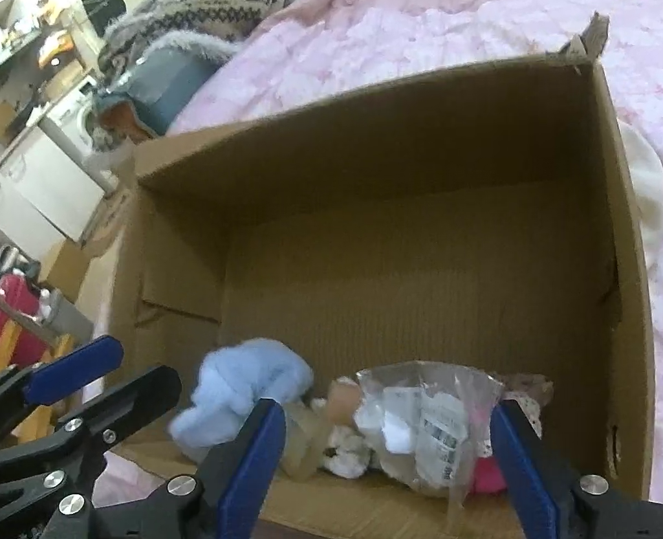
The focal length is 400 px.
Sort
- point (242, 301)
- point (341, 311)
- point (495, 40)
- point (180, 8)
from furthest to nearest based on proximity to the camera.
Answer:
point (180, 8), point (495, 40), point (242, 301), point (341, 311)

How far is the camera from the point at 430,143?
0.644 feet

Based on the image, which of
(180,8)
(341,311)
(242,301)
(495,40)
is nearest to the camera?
(341,311)

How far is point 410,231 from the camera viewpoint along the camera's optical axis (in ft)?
0.818

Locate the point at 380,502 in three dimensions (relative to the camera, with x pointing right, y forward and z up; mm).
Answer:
(19, 157, -105)

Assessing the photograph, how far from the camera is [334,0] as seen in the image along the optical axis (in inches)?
32.91

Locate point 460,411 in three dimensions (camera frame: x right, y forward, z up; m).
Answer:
(0.047, 0.134, -0.052)

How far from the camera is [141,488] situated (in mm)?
278

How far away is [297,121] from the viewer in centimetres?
19.0

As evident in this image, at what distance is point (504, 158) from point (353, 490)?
0.628 feet

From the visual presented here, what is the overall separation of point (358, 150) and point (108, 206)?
2.821 meters

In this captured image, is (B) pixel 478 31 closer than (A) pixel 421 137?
No

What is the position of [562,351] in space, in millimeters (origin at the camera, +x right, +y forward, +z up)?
(121, 181, -42)

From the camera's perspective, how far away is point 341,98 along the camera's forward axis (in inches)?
6.72

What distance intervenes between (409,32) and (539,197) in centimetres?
58.8

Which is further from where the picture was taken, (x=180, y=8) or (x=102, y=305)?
(x=102, y=305)

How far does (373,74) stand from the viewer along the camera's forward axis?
0.530 m

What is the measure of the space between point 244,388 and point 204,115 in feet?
1.474

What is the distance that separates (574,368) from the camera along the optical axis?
175mm

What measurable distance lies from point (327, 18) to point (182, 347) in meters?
0.834

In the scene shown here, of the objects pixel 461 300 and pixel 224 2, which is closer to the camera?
pixel 461 300

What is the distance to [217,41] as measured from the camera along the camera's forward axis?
62.6 centimetres

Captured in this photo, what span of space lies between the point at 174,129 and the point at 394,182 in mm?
429
